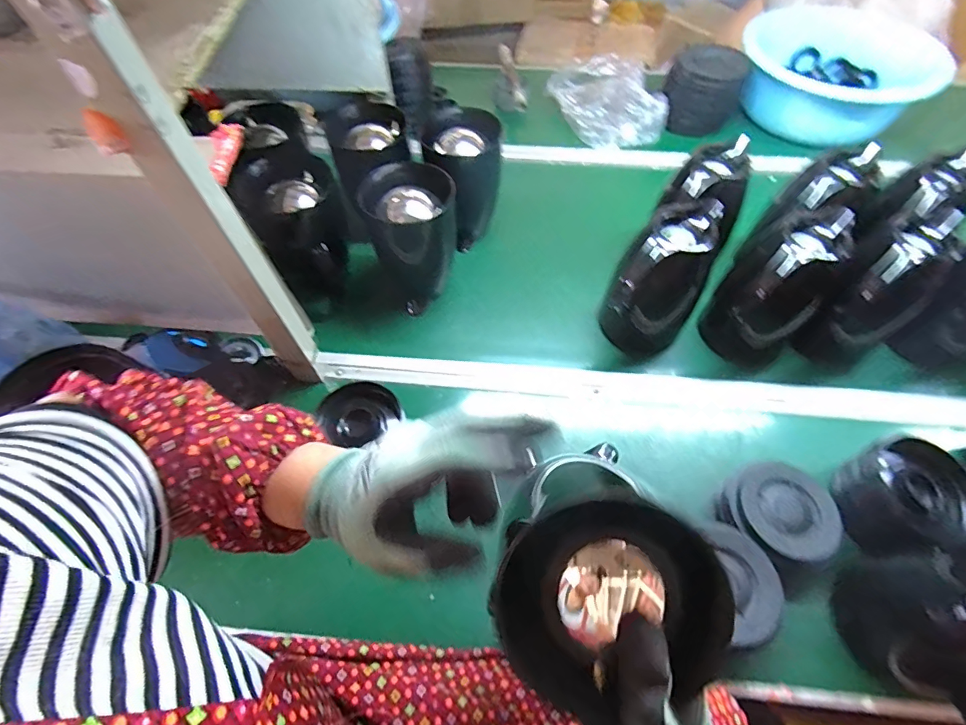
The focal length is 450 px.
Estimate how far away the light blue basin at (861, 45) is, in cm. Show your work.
Edge pixels: (749, 74), (953, 78)
Physical span ~ 43.4 cm
Apparent span = sqrt((953 - 749)**2 + (78 - 74)**2) = 204 px
Depth = focal length * physical span / apparent span = 450 * 43.4 / 204 = 95.7 cm
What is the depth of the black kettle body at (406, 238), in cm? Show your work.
Edge pixels: (378, 167), (429, 304)
Physical span ~ 22.8 cm
Apparent span = sqrt((429 - 378)**2 + (304 - 167)**2) = 146 px
Depth = focal length * physical span / apparent span = 450 * 22.8 / 146 = 70.3 cm
